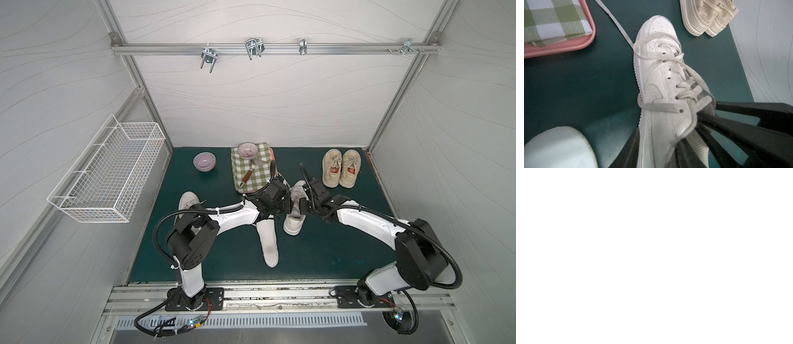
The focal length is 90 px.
### Give the along-axis distance from the fingertip plane to the checked cloth at 553,21. Answer in centimetres.
8.0

### i need the depth for the pink tray at 567,46
Answer in centimetres.
12.7

### Relative to the gripper, how far over to the left or right is the pink tray at 567,46? Answer in centimetres. Use signs: + is right.
-12.2

### how much left or right till im lined up with the checked cloth at 553,21
Answer in centimetres. Use signs: + is right.
-13.6

